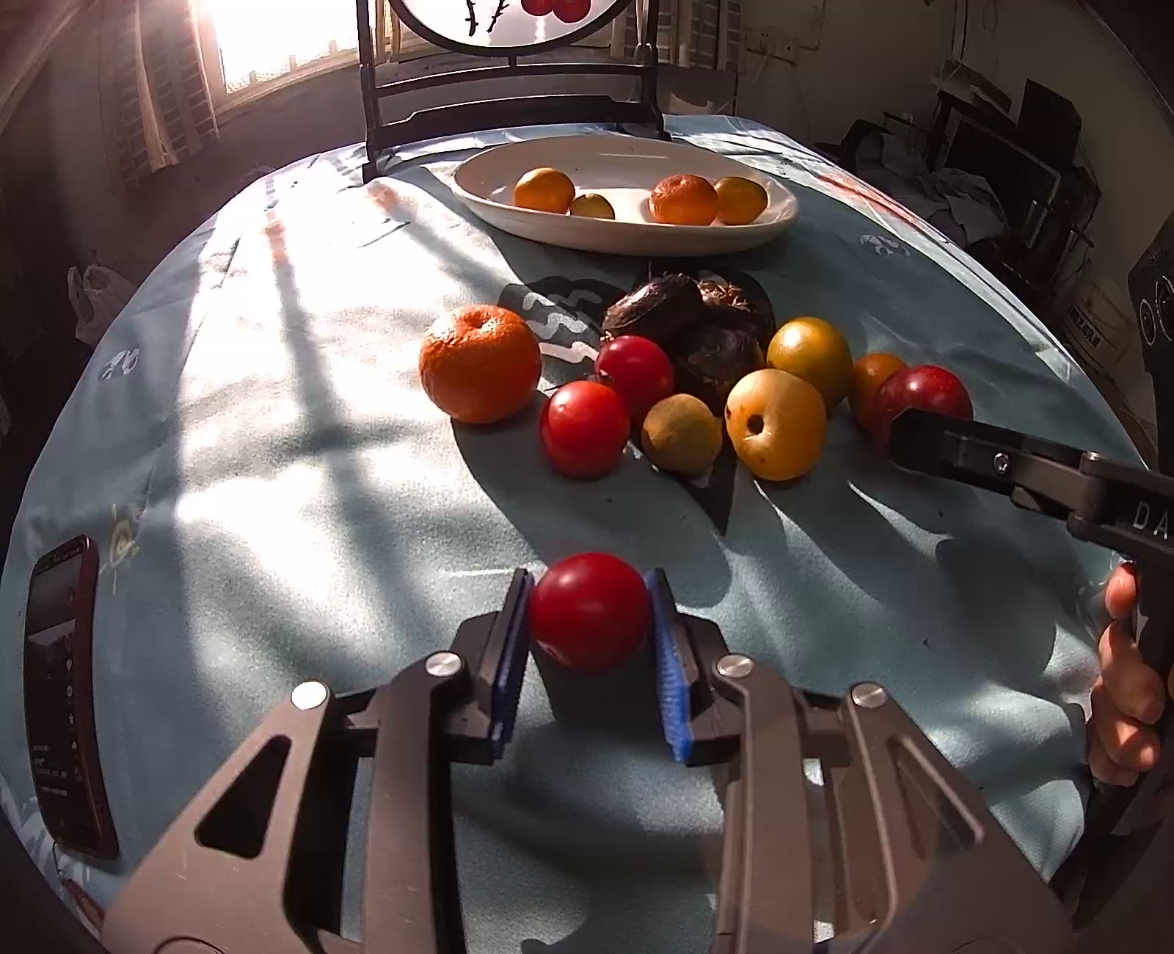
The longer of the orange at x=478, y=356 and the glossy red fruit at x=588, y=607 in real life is the orange.
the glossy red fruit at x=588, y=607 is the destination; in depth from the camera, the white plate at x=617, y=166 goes closer
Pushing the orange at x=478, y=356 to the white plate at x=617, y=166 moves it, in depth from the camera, farther
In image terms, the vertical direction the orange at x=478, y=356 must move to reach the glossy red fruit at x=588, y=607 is down.
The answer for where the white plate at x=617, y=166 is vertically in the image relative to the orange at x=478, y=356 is up.
